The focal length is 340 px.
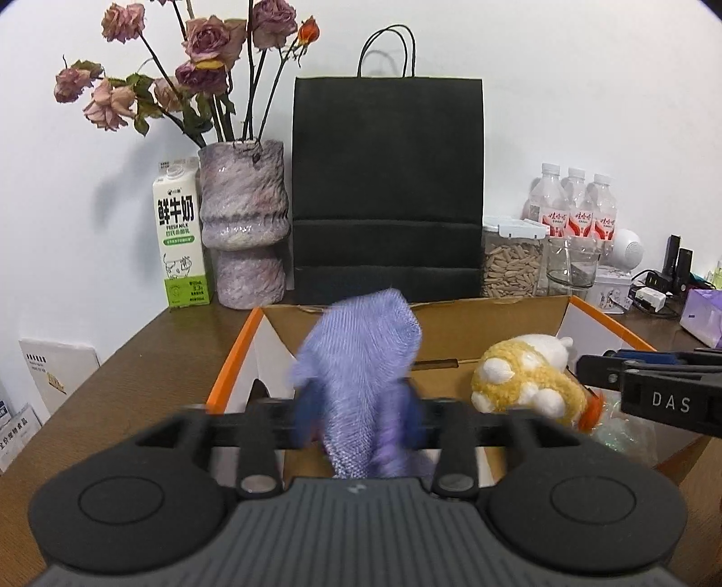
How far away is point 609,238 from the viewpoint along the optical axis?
1.606 feet

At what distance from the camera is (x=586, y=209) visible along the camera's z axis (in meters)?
0.484

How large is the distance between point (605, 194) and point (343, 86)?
49.8cm

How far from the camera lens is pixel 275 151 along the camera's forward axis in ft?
1.402

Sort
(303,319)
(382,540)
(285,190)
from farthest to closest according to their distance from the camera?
(285,190), (303,319), (382,540)

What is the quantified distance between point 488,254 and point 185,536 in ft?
1.568

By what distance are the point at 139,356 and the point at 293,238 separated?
25.7cm

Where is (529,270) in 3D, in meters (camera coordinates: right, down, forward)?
(0.256, -0.048, 0.459)

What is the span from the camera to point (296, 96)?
385 mm

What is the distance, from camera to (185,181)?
1.426 ft

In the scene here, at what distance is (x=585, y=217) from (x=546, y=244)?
0.441ft

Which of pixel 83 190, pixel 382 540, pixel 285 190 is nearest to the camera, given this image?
pixel 382 540

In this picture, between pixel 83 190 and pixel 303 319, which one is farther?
pixel 83 190

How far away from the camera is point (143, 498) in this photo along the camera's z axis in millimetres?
46

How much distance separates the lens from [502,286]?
471 millimetres

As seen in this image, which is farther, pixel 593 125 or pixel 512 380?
pixel 593 125

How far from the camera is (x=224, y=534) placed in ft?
0.140

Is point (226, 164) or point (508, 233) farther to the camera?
point (508, 233)

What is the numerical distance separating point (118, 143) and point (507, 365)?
738mm

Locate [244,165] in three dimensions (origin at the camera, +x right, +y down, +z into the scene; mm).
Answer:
(-150, -180, 400)

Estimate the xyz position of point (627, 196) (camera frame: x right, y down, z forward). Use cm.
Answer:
(55.7, -22.0, 50.7)

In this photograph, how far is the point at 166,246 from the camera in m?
0.459

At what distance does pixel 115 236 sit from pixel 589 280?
87.8 centimetres
